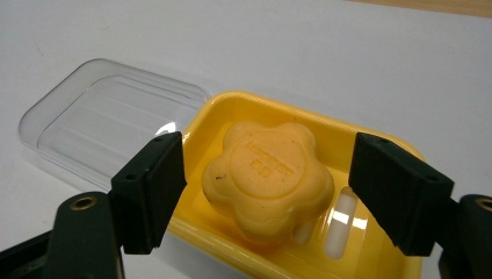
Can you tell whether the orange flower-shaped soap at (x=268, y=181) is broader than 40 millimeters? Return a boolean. true
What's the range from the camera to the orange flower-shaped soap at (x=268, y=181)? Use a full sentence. Along the camera's viewing axis, the orange flower-shaped soap at (x=268, y=181) is 11.6 centimeters out.
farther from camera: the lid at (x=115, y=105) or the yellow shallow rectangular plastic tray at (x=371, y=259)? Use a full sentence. Of the two, the lid at (x=115, y=105) and the yellow shallow rectangular plastic tray at (x=371, y=259), the farther is the lid.
